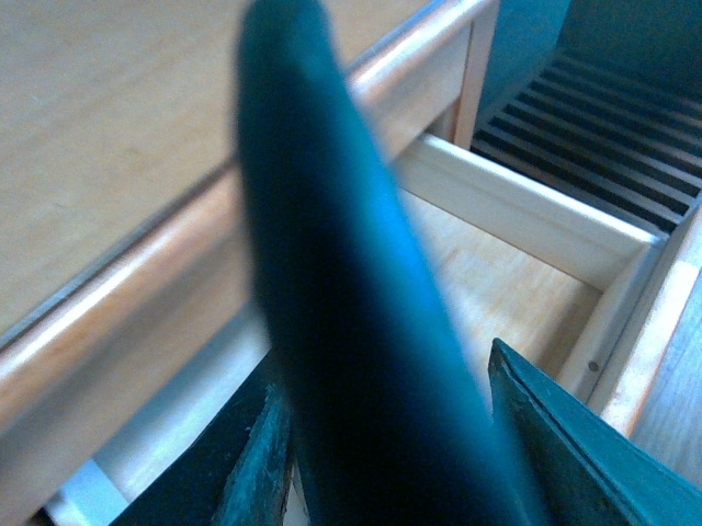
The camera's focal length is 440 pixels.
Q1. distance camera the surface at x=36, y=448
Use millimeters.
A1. I'd say 176 millimeters.

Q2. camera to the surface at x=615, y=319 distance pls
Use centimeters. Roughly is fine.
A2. Somewhere near 27 centimeters.

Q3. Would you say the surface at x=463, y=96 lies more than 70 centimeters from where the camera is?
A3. no

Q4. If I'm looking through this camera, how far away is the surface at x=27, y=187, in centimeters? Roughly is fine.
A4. Its depth is about 19 centimeters.

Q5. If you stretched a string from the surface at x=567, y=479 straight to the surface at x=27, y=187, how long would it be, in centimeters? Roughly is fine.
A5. Estimated: 23 centimeters.

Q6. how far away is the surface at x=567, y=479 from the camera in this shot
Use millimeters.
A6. Around 67 millimeters.

